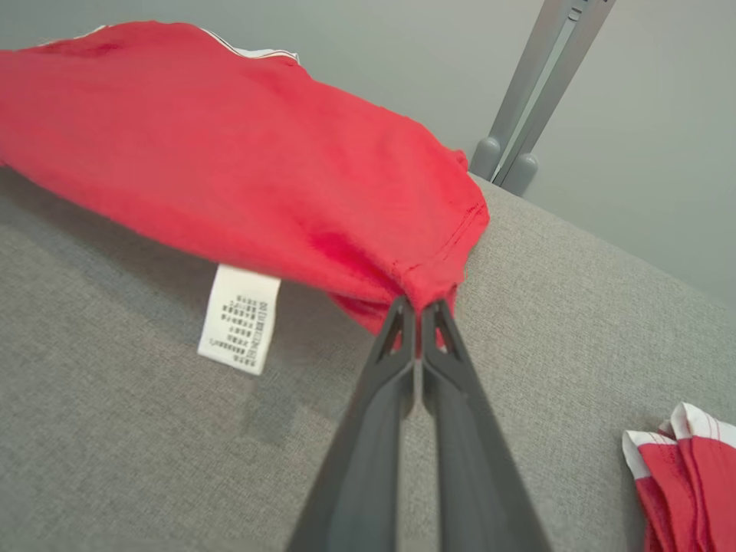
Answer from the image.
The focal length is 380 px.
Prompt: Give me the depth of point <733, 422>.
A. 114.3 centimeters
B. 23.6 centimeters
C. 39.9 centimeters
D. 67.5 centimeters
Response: B.

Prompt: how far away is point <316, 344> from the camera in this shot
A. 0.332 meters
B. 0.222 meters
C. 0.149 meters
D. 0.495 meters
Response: B.

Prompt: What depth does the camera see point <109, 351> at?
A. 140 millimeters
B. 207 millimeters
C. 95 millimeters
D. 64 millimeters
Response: B.

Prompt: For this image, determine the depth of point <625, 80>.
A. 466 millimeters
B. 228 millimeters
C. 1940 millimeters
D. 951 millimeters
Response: A.

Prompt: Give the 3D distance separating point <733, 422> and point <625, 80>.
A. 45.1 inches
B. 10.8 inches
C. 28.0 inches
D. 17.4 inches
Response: D.

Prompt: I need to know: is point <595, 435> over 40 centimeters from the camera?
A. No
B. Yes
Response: A.

